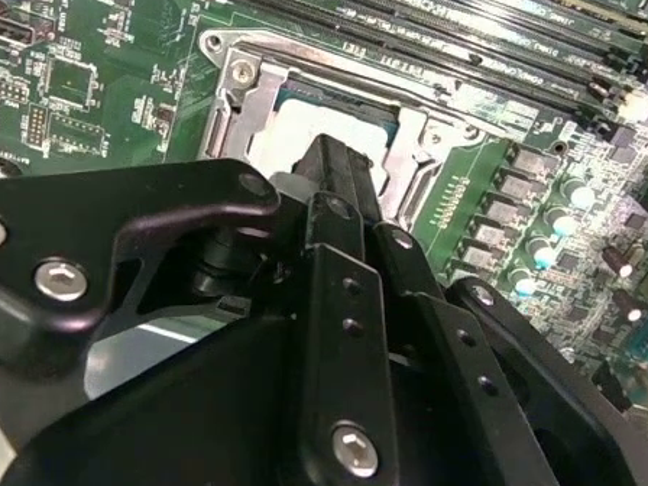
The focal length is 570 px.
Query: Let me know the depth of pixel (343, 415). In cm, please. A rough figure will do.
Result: 7 centimetres
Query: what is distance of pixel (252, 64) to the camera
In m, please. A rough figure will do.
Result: 0.19 metres
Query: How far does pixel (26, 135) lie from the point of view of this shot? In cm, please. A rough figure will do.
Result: 21 centimetres
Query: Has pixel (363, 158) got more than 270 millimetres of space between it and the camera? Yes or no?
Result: no
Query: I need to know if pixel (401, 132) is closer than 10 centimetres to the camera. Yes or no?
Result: no
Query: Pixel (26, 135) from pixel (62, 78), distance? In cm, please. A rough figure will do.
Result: 3 centimetres
